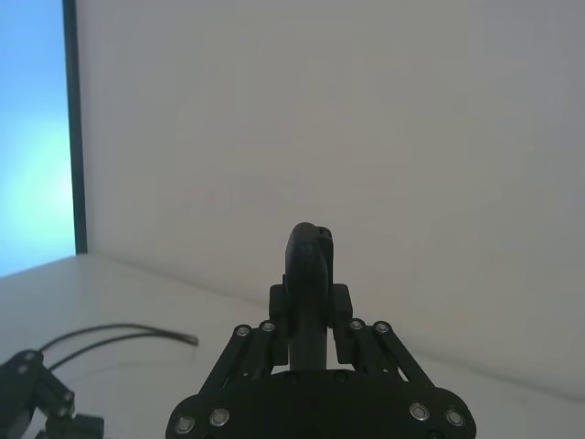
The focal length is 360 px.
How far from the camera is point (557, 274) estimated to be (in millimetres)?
465

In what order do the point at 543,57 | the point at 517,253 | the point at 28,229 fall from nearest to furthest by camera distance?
1. the point at 543,57
2. the point at 517,253
3. the point at 28,229

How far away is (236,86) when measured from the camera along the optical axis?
22.49 inches

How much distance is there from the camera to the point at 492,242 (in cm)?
49.2

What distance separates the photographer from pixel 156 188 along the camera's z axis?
0.687m

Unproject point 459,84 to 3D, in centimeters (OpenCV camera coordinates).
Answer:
(21.2, -17.3, 45.7)

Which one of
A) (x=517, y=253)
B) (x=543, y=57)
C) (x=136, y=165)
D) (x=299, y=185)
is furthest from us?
(x=136, y=165)

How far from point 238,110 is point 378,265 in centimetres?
33.6

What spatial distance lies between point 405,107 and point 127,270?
542mm

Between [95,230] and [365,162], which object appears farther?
[95,230]

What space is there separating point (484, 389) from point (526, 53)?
0.425 m

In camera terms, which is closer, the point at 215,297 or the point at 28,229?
the point at 215,297

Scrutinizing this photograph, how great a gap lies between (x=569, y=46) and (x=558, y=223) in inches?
8.20

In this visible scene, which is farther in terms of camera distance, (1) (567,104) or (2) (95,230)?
(2) (95,230)

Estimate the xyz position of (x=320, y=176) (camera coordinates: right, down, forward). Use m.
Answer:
(0.040, -0.066, 0.561)

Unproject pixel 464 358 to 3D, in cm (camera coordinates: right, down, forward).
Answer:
(25.1, 20.4, 52.4)

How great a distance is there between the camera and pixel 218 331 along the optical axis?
1.711 feet

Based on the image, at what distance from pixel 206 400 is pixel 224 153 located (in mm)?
543

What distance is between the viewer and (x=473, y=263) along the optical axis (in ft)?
1.673

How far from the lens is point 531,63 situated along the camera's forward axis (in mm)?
423

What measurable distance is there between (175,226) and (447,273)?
19.34 inches

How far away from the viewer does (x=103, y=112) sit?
685 millimetres

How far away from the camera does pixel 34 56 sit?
70.3cm
